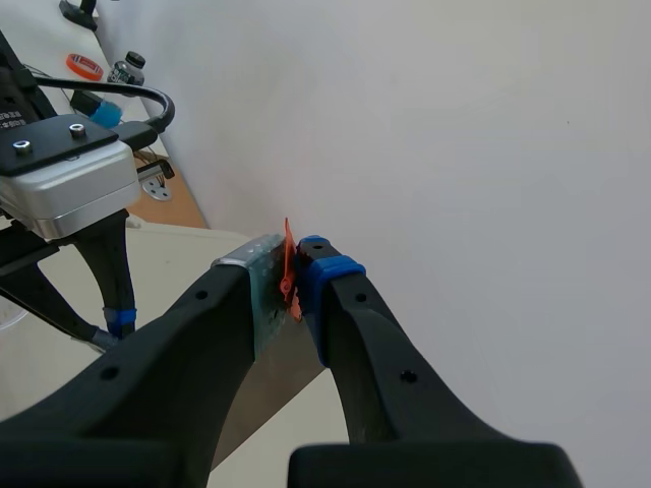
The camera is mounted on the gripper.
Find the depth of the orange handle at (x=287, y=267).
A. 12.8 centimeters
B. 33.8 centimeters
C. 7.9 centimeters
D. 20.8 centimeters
A
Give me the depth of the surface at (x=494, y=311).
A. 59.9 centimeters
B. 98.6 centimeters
A
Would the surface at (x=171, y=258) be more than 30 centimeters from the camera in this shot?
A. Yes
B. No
A
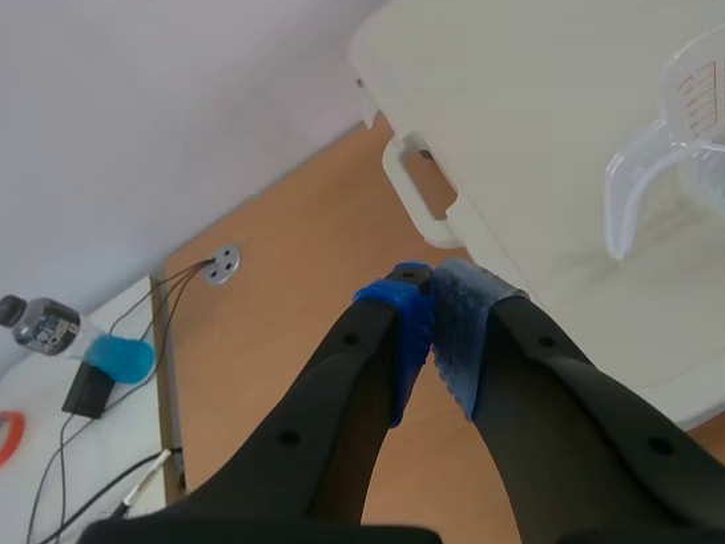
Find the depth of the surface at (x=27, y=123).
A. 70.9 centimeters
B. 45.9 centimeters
A
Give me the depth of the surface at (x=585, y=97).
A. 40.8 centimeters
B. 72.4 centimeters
A
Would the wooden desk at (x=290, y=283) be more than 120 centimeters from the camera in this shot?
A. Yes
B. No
B
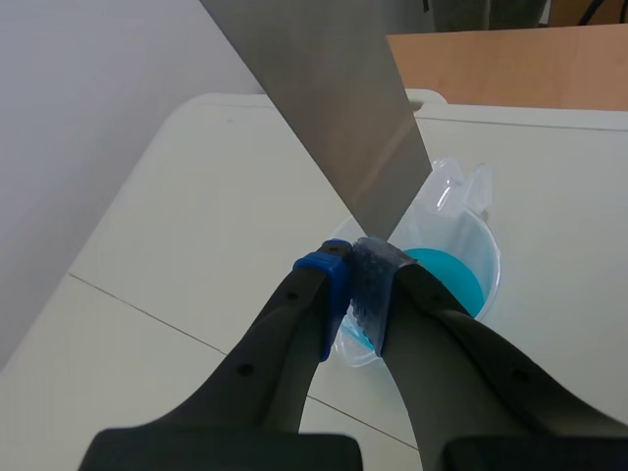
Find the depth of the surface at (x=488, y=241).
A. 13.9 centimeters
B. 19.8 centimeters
B
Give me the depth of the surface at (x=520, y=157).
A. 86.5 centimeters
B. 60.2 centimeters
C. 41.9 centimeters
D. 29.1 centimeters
D
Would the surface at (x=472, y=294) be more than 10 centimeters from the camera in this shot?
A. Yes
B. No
A
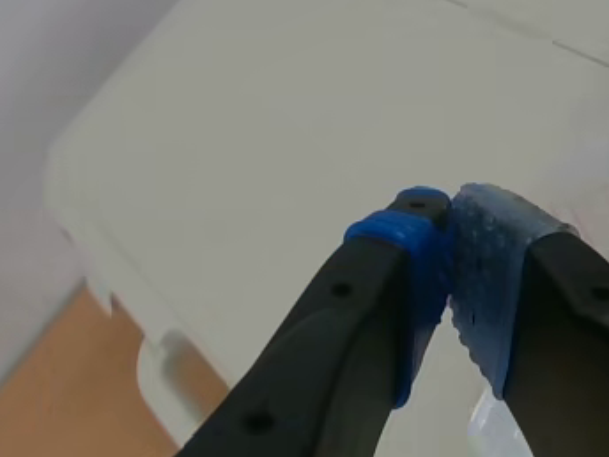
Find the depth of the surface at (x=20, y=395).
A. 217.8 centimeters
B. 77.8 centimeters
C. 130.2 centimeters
B
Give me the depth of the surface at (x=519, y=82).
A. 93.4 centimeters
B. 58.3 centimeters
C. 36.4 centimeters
C
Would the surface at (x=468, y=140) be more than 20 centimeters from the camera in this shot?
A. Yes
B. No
A
